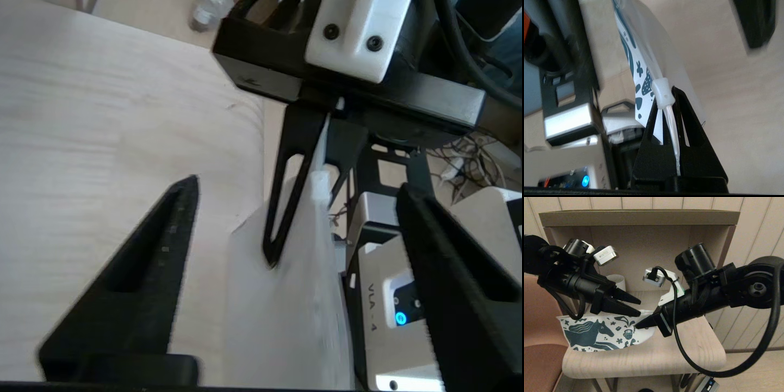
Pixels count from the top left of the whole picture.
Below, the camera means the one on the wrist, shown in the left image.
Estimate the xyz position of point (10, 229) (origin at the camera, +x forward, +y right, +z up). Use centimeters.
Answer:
(23.3, -16.4, -2.2)

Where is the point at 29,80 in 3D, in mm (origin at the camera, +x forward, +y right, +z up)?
(286, -185, 93)

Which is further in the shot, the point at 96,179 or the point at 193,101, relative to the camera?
the point at 193,101

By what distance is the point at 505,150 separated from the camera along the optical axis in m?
1.77

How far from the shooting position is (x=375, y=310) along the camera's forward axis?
45.8cm

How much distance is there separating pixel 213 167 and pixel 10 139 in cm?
15.0

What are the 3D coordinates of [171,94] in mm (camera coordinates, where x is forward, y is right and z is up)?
(324, -82, 93)

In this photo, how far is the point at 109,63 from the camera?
31.7 cm

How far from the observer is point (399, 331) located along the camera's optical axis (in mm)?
401

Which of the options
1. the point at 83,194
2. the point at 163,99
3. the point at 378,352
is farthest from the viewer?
the point at 378,352

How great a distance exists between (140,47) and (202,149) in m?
0.12

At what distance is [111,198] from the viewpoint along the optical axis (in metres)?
0.26

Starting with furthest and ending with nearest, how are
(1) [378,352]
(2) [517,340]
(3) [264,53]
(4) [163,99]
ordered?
(1) [378,352], (4) [163,99], (3) [264,53], (2) [517,340]

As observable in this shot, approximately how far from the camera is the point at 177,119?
0.31 meters

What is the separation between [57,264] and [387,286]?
0.38 m

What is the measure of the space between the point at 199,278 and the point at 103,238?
7.3cm

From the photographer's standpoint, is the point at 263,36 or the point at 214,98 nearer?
the point at 263,36

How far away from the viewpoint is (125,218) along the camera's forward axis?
0.26 meters

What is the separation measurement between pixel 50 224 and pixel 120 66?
157 millimetres

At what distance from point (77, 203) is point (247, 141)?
0.15m

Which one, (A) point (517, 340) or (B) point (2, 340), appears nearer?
(A) point (517, 340)

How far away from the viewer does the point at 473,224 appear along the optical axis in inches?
12.71

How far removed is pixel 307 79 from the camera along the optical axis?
149 mm
